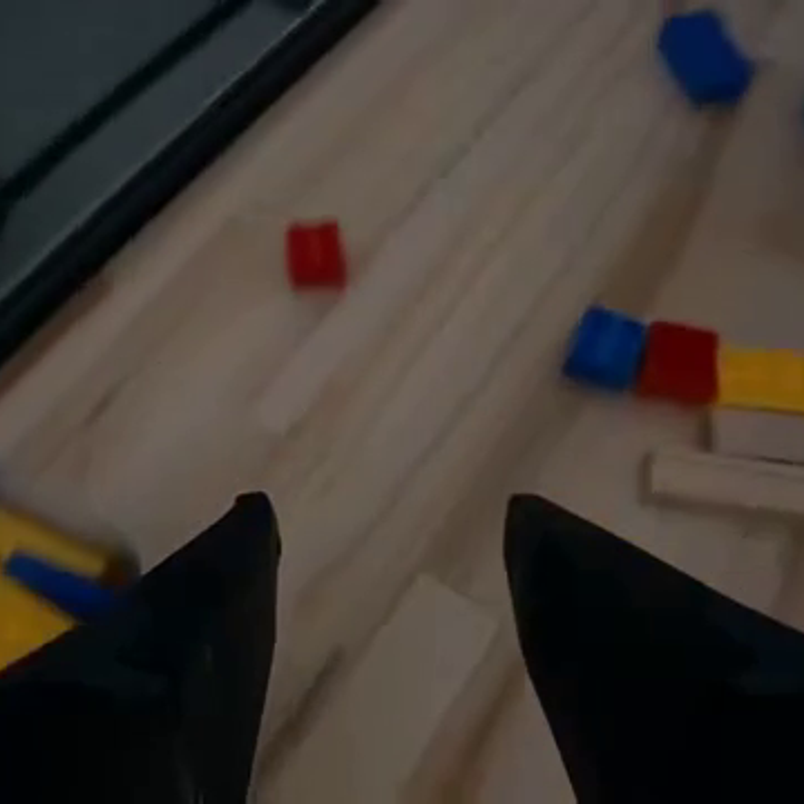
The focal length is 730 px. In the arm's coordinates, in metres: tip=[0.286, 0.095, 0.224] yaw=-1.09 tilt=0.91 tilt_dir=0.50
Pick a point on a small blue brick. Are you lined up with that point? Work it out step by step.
Small blue brick: pixel (608, 342)
Where the gripper would land if lowered vertically: (379, 740)
Gap right in the picture ≈ 0.120 m
Gap up in the picture ≈ 0.176 m
Picture right, in the arm's axes = (cos(yaw), sin(yaw)) = (cos(-1.09), sin(-1.09)) = (0.462, -0.887)
Picture up, in the arm's axes = (-sin(yaw), cos(yaw)) = (0.887, 0.462)
Move = gap right × picture right + gap up × picture up = 0.120 × (0.462, -0.887) + 0.176 × (0.887, 0.462) = (0.212, -0.025) m
Goal = tip + move = (0.286, 0.095) + (0.212, -0.025) = (0.498, 0.070) m
Length of the move = √(0.212² + (-0.025)²) = 0.213 m
Lined up (within 0.02 m)? 0.213 ≥ 0.02, so no
